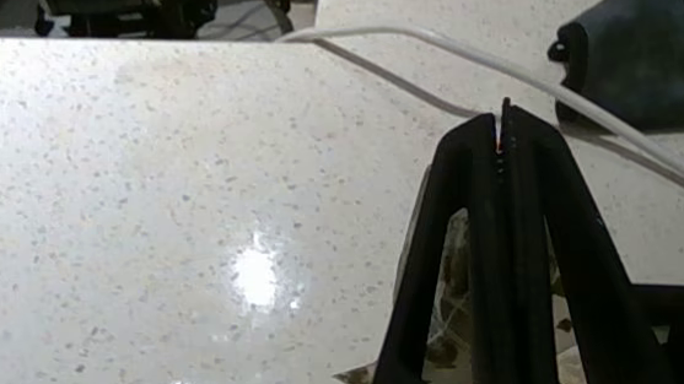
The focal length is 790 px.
**Question:** what's the real distance the spot at (30, 147) to the spot at (156, 320)
[inches] Round it. Digits only.
**Answer:** 5

**Question:** what's the real distance the spot at (225, 17) to the spot at (75, 346)
[inches] Round it. Digits only.
**Answer:** 45

**Question:** what's the real distance the spot at (161, 183) to the spot at (608, 31)
[inches] Round it. Digits only.
**Answer:** 10

**Question:** Are the camera and the spot at (75, 346) separated by more than 8 in?
**Answer:** yes

